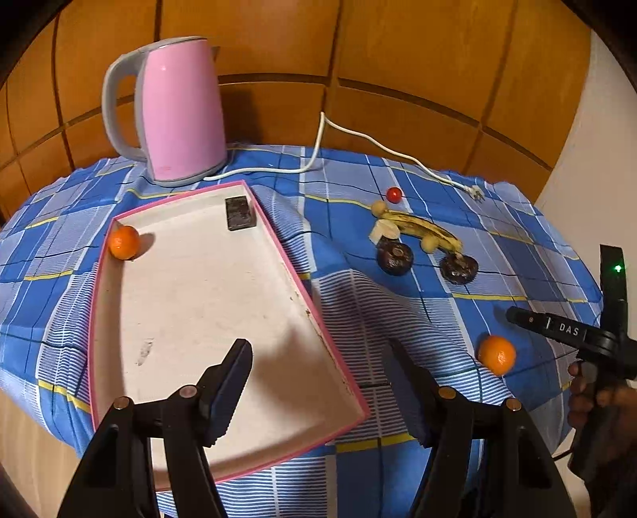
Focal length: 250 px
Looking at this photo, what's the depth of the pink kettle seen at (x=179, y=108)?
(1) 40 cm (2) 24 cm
2
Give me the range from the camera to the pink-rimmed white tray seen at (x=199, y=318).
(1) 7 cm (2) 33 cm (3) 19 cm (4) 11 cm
3
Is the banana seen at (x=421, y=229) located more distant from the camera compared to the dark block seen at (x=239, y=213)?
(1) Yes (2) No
1
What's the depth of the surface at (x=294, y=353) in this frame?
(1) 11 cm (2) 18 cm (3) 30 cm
2
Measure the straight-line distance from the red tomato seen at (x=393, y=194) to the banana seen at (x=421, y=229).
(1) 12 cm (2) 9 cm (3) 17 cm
2
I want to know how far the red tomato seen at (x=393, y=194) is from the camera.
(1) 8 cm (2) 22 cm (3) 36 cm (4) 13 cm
3
